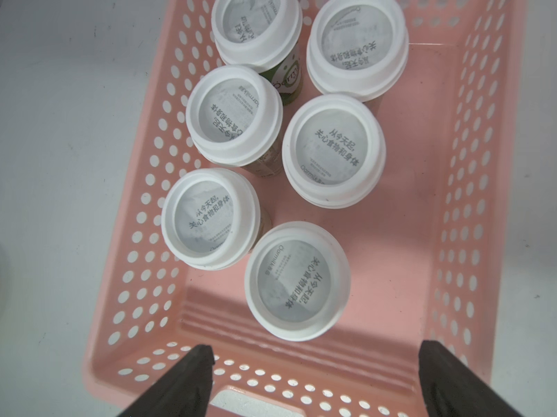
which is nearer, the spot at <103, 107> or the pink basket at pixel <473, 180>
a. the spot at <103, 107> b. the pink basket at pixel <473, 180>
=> b
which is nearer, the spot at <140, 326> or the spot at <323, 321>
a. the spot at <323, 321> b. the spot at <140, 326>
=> a
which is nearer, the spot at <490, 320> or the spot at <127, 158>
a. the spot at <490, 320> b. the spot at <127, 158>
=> a
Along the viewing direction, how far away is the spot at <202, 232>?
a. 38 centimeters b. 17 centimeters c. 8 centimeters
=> b
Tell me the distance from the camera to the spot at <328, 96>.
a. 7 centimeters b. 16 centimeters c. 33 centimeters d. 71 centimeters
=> b
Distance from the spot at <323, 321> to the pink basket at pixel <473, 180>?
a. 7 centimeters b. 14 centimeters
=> b
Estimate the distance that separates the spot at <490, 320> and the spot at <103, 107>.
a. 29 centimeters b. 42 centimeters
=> b
